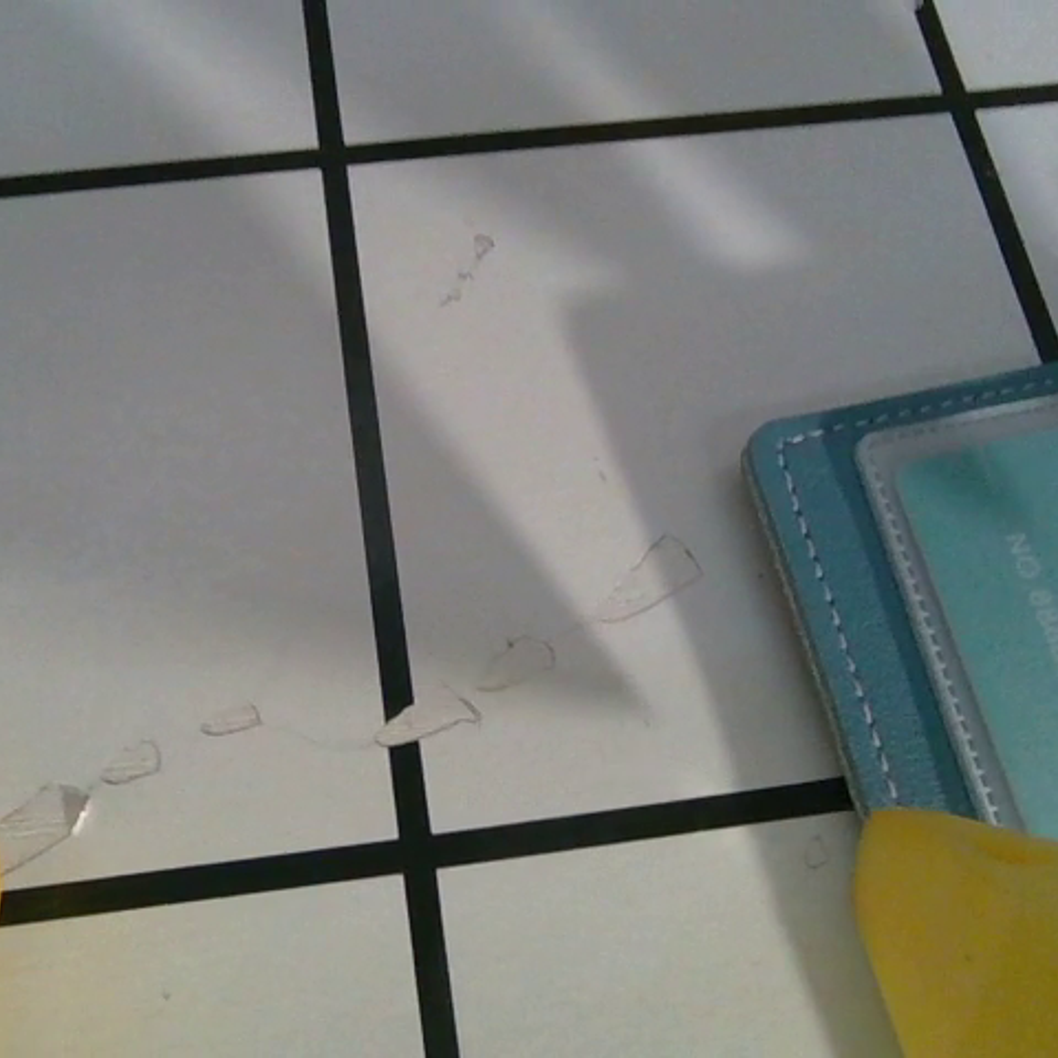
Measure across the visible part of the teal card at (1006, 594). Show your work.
Actual size ~ 4.7 cm
Edge pixels: (1006, 430), (1006, 794)
Apparent size = 794 - 430 = 364 px
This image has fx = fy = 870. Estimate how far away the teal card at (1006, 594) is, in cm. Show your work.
Depth = focal length * actual size / apparent size = 870 * 4.7 / 364 = 11.2 cm
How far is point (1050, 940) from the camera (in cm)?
6.7
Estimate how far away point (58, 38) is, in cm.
13.7
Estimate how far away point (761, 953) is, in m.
0.10
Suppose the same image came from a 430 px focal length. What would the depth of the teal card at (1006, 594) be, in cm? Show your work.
Depth = focal length * actual size / apparent size = 430 * 4.7 / 364 = 5.6 cm
